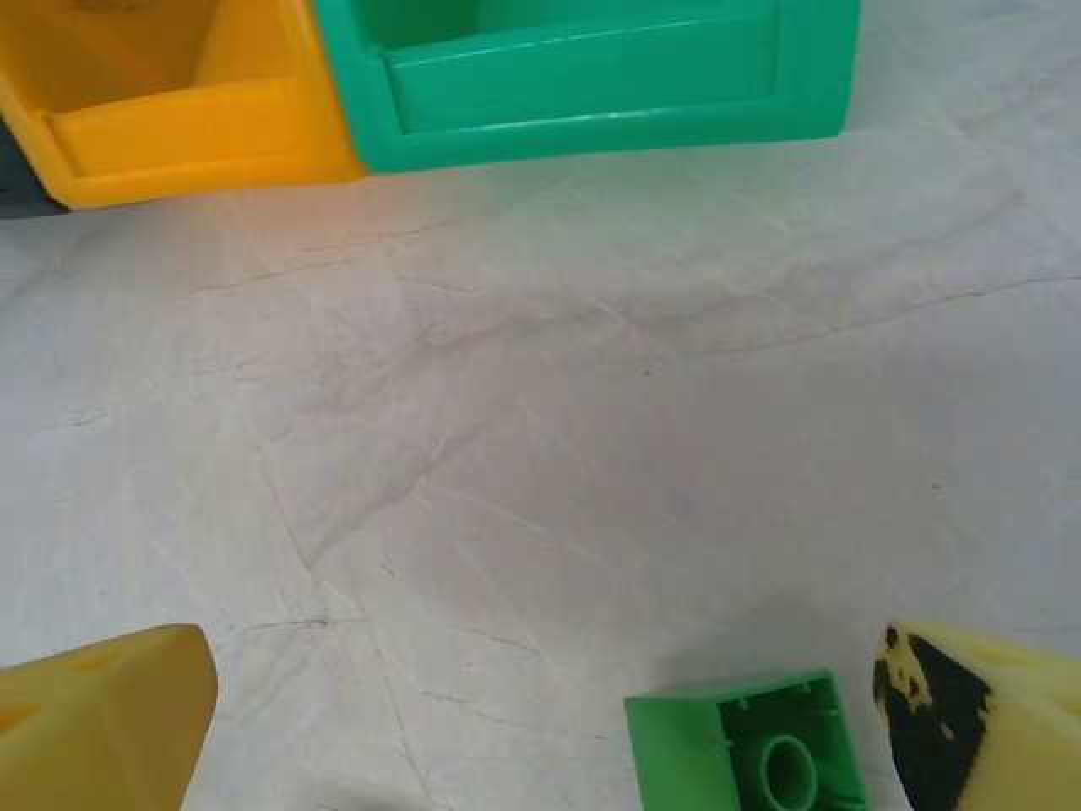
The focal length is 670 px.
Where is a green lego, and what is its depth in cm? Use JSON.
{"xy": [752, 744], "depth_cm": 12.0}
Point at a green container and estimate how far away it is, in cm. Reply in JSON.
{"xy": [448, 83], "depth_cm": 16.1}
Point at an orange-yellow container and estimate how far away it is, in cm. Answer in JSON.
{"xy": [181, 108], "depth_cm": 18.9}
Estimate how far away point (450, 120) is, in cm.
16.5
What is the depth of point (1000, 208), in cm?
15.1
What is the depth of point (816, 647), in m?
0.140
